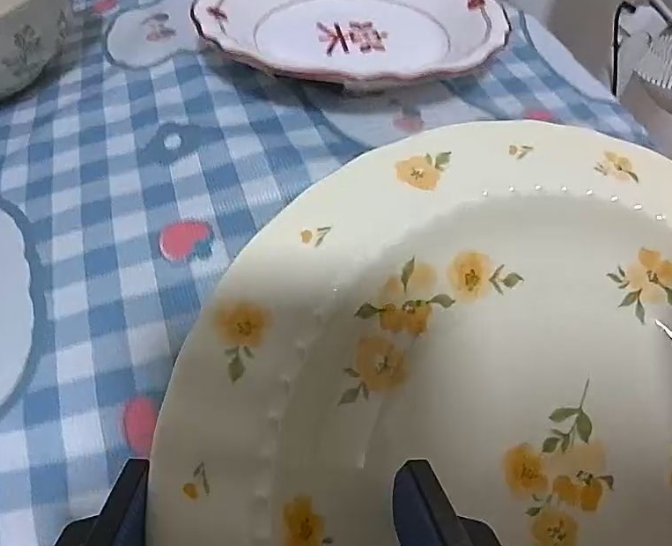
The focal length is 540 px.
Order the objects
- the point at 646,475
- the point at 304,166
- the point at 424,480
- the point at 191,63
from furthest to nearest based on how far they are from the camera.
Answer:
the point at 191,63 > the point at 304,166 > the point at 646,475 > the point at 424,480

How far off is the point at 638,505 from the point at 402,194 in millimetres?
107

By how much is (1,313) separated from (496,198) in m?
0.19

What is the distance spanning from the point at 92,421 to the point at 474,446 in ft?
0.40

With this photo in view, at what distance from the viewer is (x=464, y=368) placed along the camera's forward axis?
13.9 centimetres

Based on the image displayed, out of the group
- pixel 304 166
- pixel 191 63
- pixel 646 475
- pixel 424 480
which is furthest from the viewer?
pixel 191 63

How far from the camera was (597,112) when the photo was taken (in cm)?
27.6

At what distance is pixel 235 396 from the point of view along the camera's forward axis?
110 mm

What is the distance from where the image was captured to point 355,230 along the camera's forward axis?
0.439 ft

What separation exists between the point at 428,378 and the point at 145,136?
18.9 cm

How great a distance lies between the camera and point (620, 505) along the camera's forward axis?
12.3 centimetres

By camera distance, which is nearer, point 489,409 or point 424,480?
point 424,480

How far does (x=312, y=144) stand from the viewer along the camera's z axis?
0.25m

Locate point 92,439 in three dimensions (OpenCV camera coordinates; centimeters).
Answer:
(-8.0, 5.4, 16.0)

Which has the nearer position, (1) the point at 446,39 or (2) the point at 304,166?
(2) the point at 304,166

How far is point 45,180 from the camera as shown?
23.4 centimetres

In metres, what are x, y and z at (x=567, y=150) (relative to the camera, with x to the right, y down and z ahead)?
(0.069, -0.037, 0.149)

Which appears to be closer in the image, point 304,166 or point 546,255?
point 546,255

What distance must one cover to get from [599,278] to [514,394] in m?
0.04

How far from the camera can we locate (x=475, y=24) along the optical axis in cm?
28.2

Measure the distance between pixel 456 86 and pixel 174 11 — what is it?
19.8 centimetres

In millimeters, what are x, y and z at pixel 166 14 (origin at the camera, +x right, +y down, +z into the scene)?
(-111, -181, 330)

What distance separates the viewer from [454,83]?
284mm
